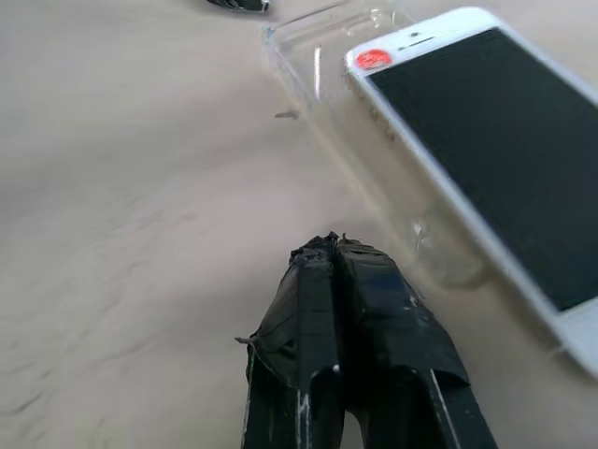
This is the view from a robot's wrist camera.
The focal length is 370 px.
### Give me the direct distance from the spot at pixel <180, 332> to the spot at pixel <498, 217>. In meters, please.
0.090 meters

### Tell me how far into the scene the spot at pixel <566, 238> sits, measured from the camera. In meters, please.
0.091 meters

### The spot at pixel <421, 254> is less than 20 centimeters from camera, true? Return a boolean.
True

